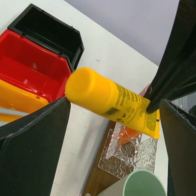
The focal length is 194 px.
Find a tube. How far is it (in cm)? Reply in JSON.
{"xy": [112, 100], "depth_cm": 14.9}
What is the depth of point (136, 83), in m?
0.687
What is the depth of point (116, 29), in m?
0.802
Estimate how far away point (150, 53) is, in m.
0.848
